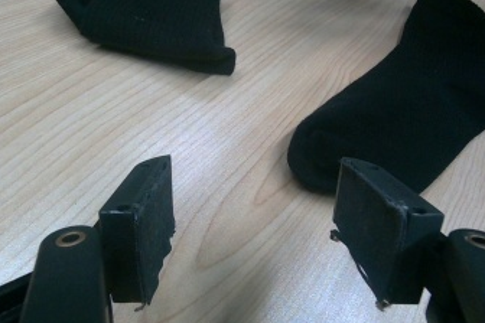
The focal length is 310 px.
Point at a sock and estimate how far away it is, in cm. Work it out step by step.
Pixel: (402, 120)
Endpoints: (368, 74), (452, 157)
Span in the image = sqrt((452 - 368)^2 + (157 - 74)^2) = 118 px
Real span: about 7.5 cm
Depth = focal length * real span / span in the image = 310 * 7.5 / 118 = 19.7 cm
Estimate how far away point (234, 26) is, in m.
0.227
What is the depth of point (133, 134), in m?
0.157
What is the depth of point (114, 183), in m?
0.140
